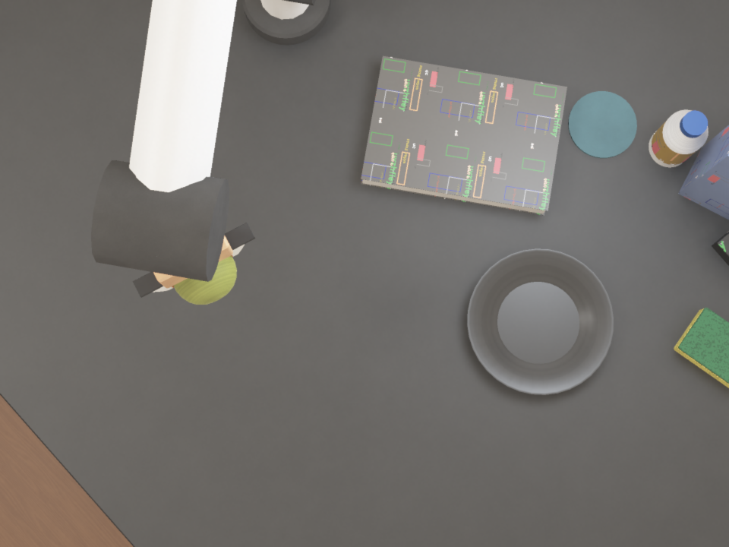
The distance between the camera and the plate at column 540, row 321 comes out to 4.9 feet.
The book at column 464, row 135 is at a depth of 4.9 feet.
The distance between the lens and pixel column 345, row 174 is 5.0 feet.
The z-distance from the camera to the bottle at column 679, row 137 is 4.7 feet.
